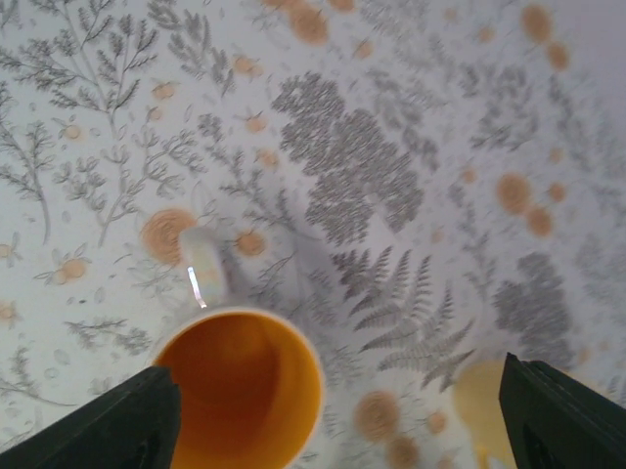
> Guess how far the yellow cup @ 481,401 is from the lens. Use inches.
12.3 inches.
> distance the surface at 8,206 and the yellow cup @ 481,401
Use inches.
14.2 inches.
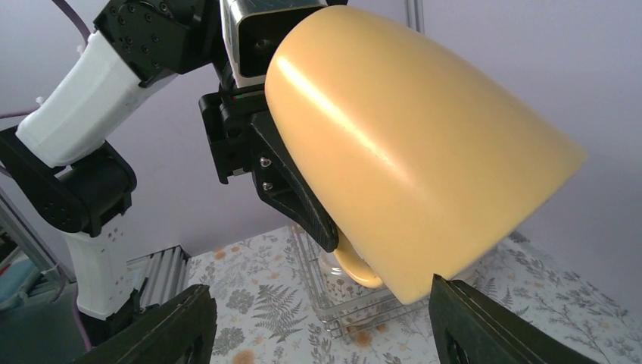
> Guess how far the yellow cup @ 408,152 is from the lens. Use inches.
3.6 inches.
> distance the yellow cup @ 408,152 and the surface at 371,80
Use inches.
1.0 inches.
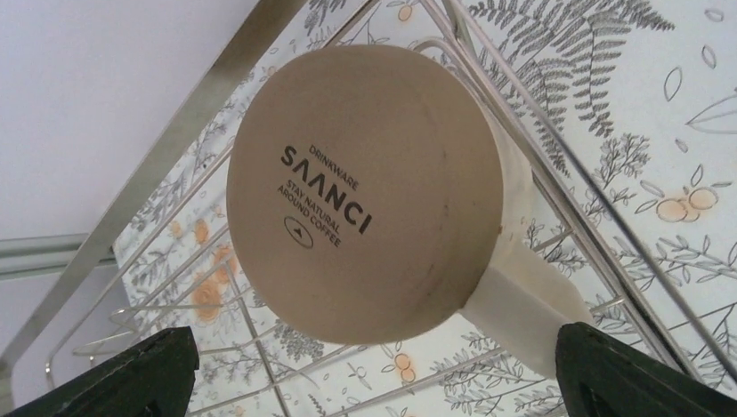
> Guess how far the upside-down cream mug @ 361,189 is from the lens. Use inches.
4.1 inches.
> distance the surface at 197,76 and the surface at 665,272
Use inches.
13.1 inches.
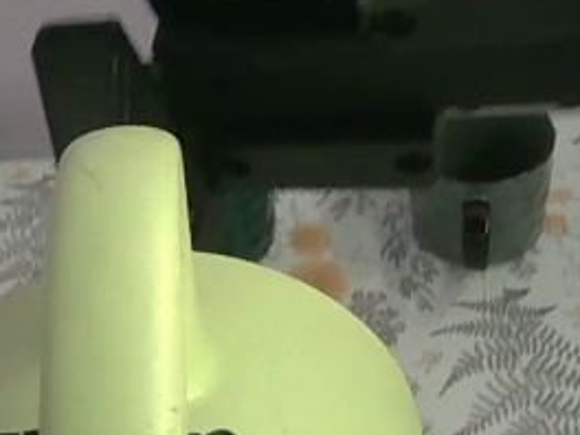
> Guess how far the surface at 231,148 is from the lens. Use inches.
8.5 inches.
> distance the surface at 337,392 and the mug @ 297,431
Use inches.
0.5 inches.
